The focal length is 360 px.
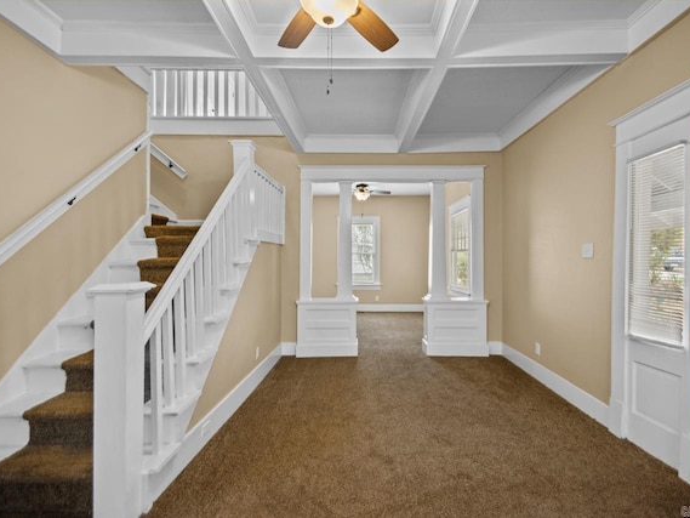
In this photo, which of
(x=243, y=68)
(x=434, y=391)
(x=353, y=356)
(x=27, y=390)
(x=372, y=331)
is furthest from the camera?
(x=372, y=331)

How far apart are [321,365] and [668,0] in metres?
4.15

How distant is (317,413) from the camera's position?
2.92 meters

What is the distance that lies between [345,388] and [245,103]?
366 cm

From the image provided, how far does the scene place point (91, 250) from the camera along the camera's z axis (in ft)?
9.07

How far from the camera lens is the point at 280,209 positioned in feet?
14.9

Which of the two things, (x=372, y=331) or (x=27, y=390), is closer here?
(x=27, y=390)

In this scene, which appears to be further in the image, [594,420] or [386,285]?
[386,285]

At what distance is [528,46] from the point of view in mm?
2430

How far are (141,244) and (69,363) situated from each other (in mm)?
1265

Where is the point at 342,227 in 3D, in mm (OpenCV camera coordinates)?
(-26, -414, 4678)

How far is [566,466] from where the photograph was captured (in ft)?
7.01

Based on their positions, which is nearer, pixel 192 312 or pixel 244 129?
pixel 192 312

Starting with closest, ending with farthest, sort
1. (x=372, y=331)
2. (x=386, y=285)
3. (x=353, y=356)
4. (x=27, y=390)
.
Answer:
(x=27, y=390), (x=353, y=356), (x=372, y=331), (x=386, y=285)

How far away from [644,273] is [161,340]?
306 cm

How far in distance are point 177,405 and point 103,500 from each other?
1.63 ft

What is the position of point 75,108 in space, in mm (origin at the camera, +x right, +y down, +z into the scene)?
(-1949, -1091, 2643)

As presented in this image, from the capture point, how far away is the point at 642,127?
231 centimetres

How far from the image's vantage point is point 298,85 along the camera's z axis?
331 centimetres

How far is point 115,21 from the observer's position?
2476mm

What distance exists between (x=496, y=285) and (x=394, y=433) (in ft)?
9.18

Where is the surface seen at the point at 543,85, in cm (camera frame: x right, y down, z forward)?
(184, -160, 325)

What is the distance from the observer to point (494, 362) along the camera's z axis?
4.30 meters
